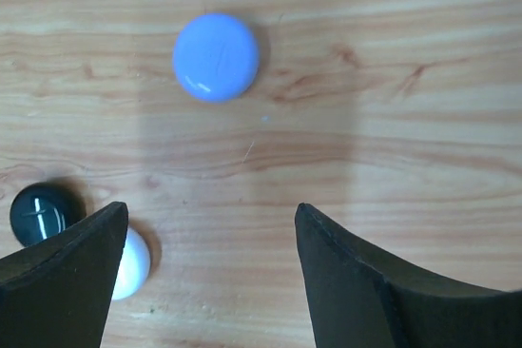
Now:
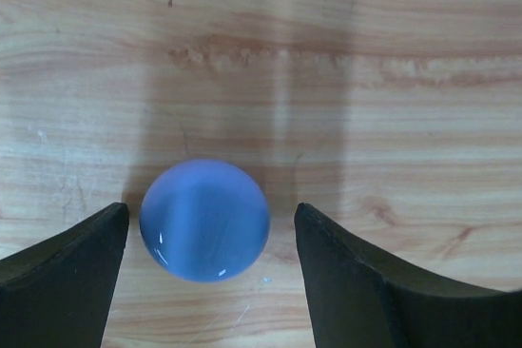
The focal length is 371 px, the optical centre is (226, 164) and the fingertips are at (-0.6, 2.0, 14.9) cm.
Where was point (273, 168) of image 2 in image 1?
[263, 26]
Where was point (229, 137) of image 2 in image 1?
[233, 6]
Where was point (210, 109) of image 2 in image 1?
out of view
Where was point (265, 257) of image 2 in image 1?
[262, 98]
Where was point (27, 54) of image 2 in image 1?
out of view
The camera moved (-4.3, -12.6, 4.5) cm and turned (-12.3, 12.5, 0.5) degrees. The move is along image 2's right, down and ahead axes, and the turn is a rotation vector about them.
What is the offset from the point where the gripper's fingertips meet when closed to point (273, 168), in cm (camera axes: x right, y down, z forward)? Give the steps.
Match in image 1: (263, 26)
Lens distortion: small
Corrected for the turn = (263, 26) rotated by (12.3, -12.5, -0.5) degrees = (179, -75)
Disparity in y = -75 − 168 = -243 px
Pixels from centre = -75 − 164 = -239 px
Depth = (focal length × move down − pixels from centre × move ahead) / disparity = (371 × (-12.6) − (-239) × 4.5) / (-243) = (-4674.6 − (-1075.5)) / (-243) = -3599.1 / (-243) = 14.8 cm
Right of the camera = (x − centre x) × depth / focal length = (273 − 226) × 14.8 / 371 = 1.9 cm
Down from the camera = (y − centre y) × depth / focal length = (168 − 164) × 14.8 / 371 = 0.2 cm
Offset = (right, down, depth) − fingertips = (1.9, 0.2, 14.8) − (-0.6, 2.0, 14.9) = (2.5, -1.8, -0.1) cm
Between the fingers? maybe
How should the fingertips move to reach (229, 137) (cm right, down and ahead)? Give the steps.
Match in image 1: (233, 6)
Lens distortion: small
Corrected for the turn = (233, 6) rotated by (12.3, -12.5, -0.5) degrees = (144, -104)
Disparity in y = -104 − 137 = -241 px
Pixels from centre = -104 − 164 = -268 px
Depth = (focal length × move down − pixels from centre × move ahead) / disparity = (371 × (-12.6) − (-268) × 4.5) / (-241) = (-4674.6 − (-1206)) / (-241) = -3468.6 / (-241) = 14.4 cm
Right of the camera = (x − centre x) × depth / focal length = (229 − 226) × 14.4 / 371 = 0.1 cm
Down from the camera = (y − centre y) × depth / focal length = (137 − 164) × 14.4 / 371 = -1.0 cm
Offset = (right, down, depth) − fingertips = (0.1, -1.0, 14.4) − (-0.6, 2.0, 14.9) = (0.7, -3.0, -0.5) cm
Between the fingers? no
